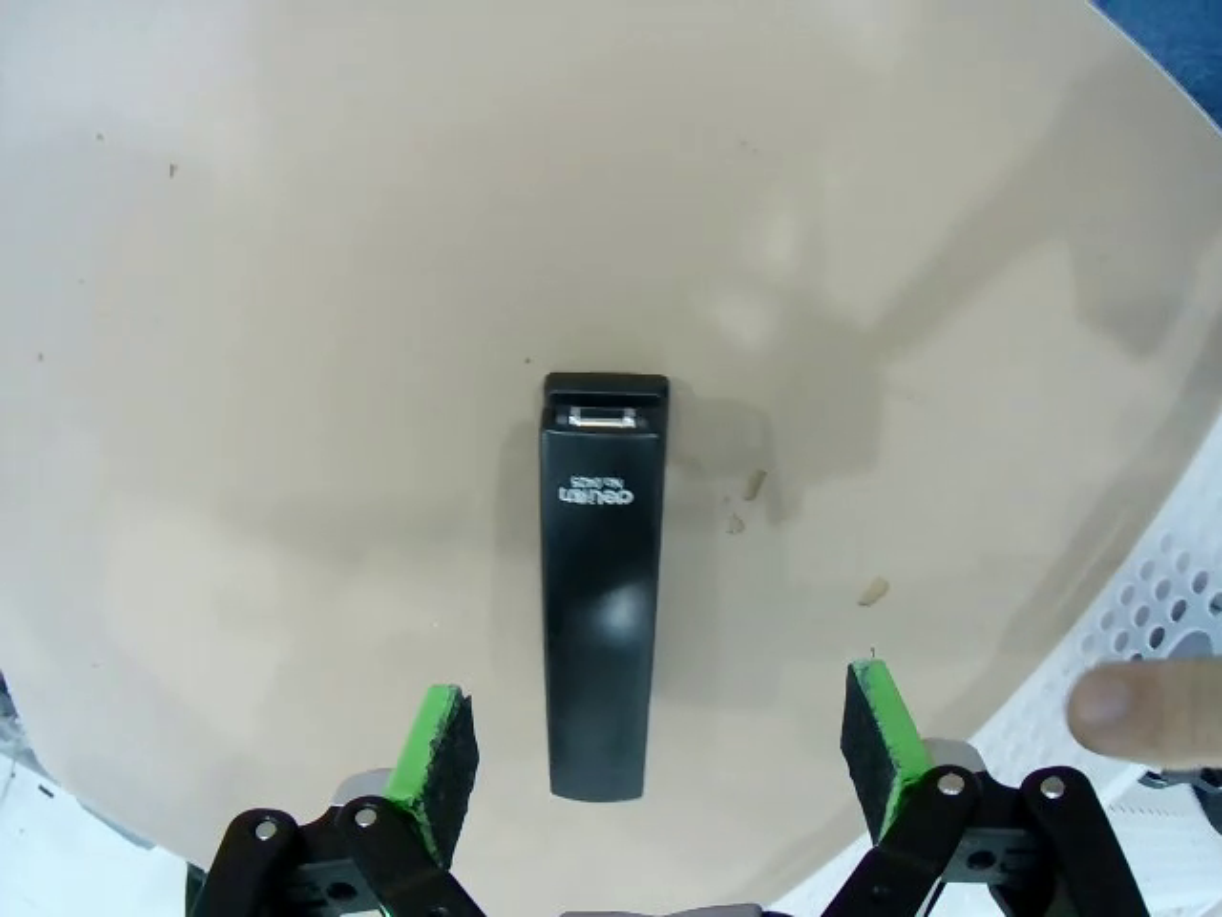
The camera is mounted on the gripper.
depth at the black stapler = 163 millimeters
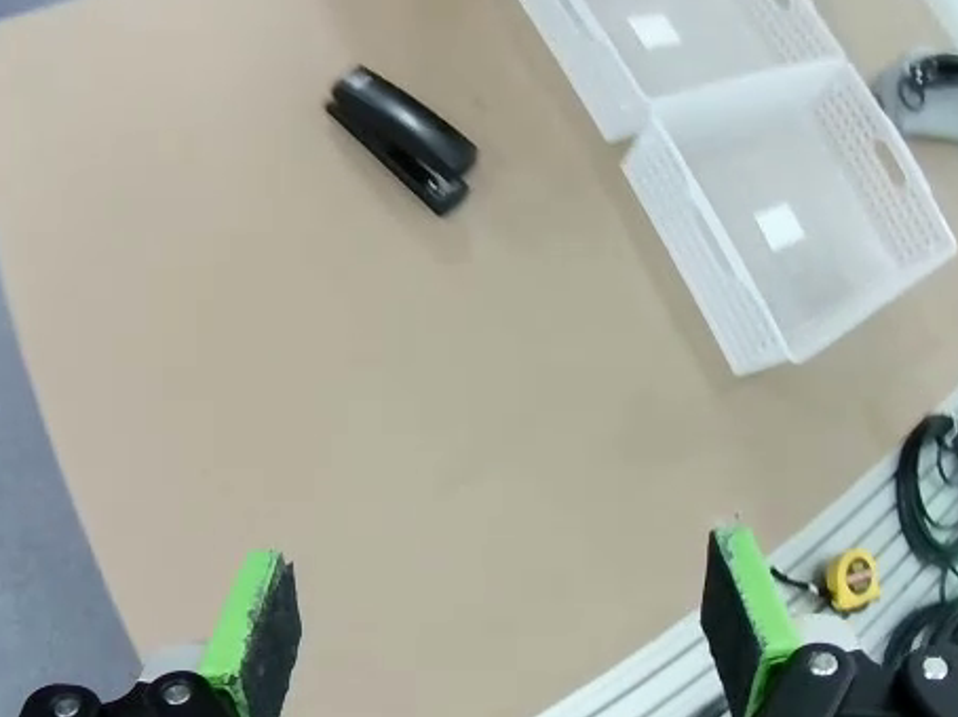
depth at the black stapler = 504 millimeters
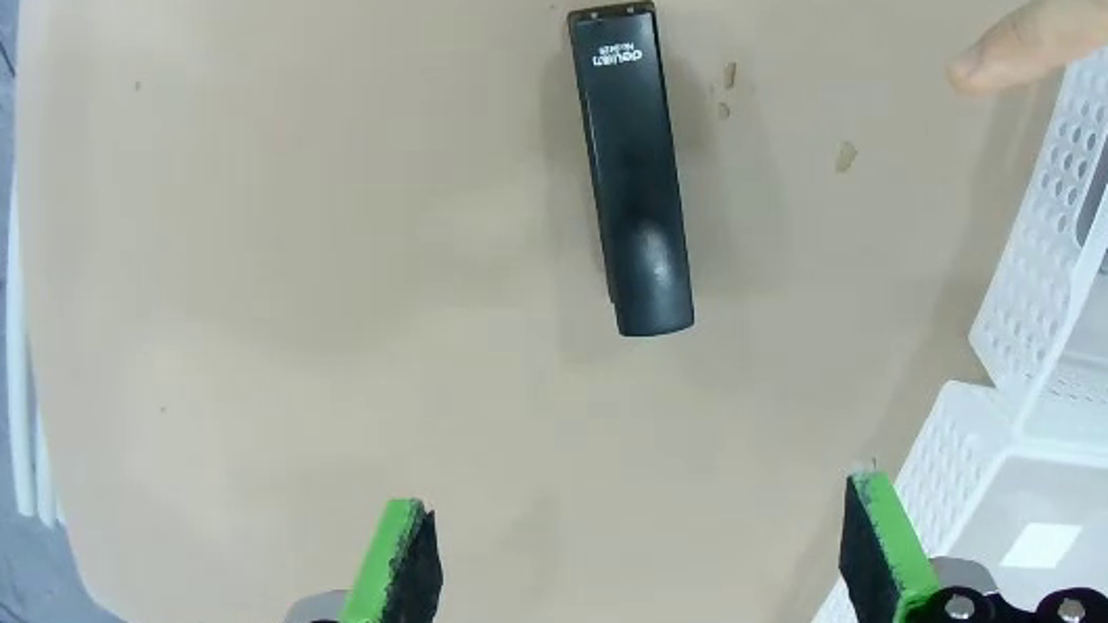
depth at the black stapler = 250 millimeters
